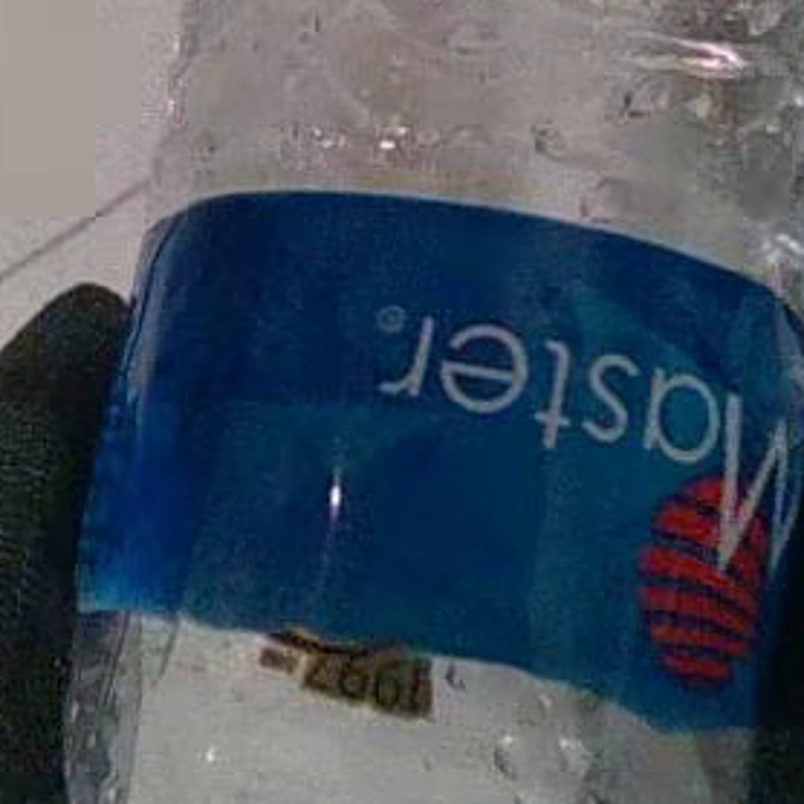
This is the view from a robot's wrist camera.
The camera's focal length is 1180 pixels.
Q1. Length of the blue label at <484, 319> (longest side) (mm)? Reply in plain English.
A1. Roughly 43 millimetres.

Q2. Could you estimate how far the blue label at <484, 319> is from the camera (mm)? Reply in plain English.
A2. 69 millimetres from the camera.

Q3. will need to grip the blue label at <484, 319>, how wide is it
In mm, please. Reply in plain English.
A3. About 26 millimetres, judging by the image.

